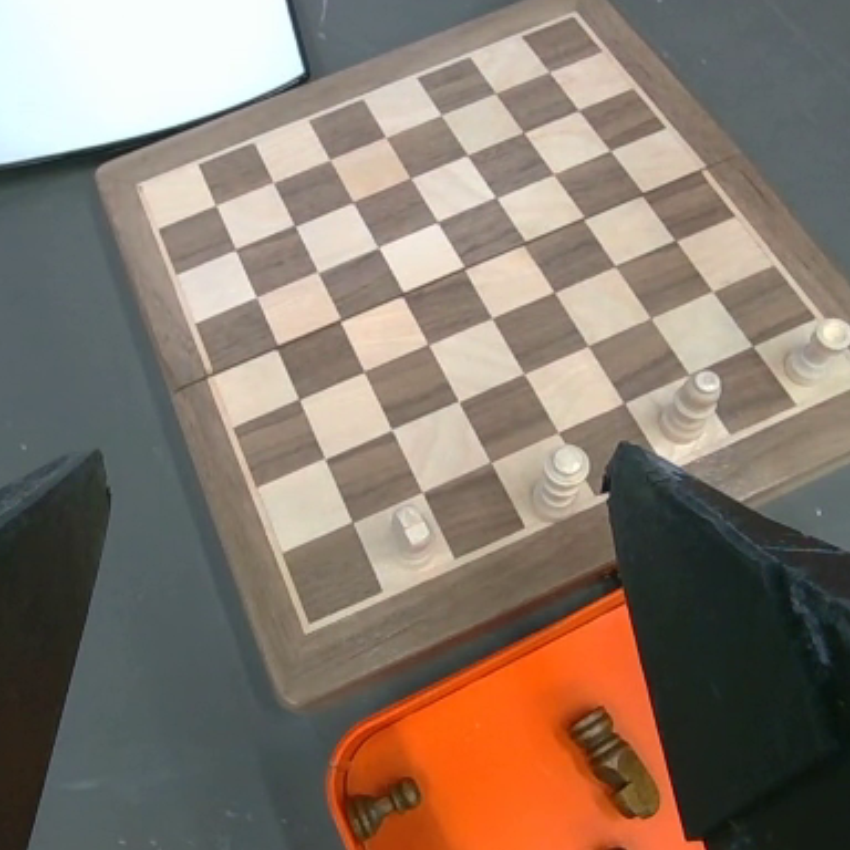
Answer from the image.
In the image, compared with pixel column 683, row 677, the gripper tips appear higher.
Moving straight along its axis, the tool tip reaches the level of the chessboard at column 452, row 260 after 21.0 cm.
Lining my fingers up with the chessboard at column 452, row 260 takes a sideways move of 4.5 cm right.
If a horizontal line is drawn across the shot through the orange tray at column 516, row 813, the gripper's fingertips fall above it.
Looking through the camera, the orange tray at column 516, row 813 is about 31.3 cm away.
